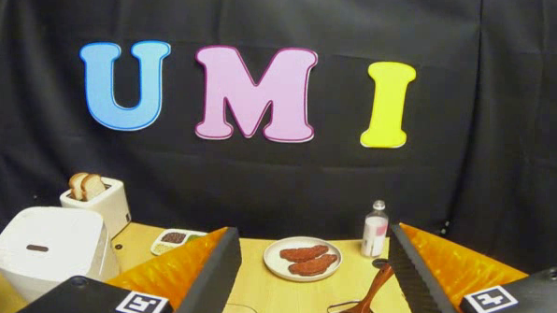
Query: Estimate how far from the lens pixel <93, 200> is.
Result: approximately 0.719 m
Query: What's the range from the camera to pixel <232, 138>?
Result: approximately 0.909 m
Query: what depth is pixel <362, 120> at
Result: approximately 0.894 m
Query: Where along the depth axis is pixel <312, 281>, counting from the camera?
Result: approximately 0.684 m
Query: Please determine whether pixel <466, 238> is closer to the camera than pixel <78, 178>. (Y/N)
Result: N
